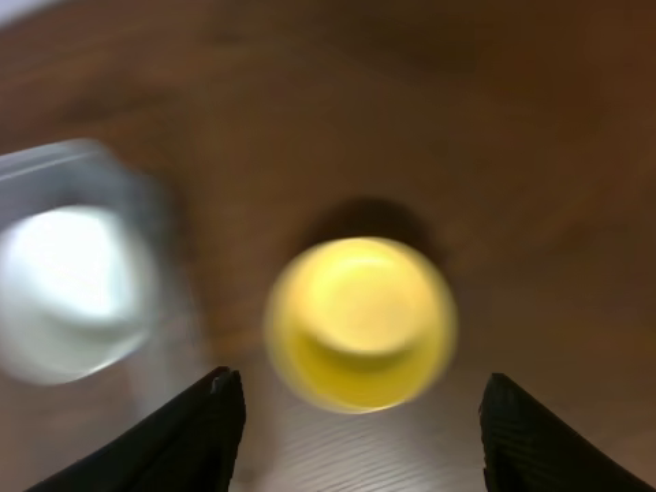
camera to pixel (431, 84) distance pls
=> 34.8 cm
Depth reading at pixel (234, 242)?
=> 37.1 cm
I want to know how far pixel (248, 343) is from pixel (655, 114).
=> 36.6 cm
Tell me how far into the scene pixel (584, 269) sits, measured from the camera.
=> 32.6 cm
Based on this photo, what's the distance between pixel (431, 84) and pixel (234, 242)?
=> 20.5 cm
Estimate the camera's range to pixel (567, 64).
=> 33.1 cm
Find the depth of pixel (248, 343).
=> 36.7 cm
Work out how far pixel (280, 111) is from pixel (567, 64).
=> 23.0 cm
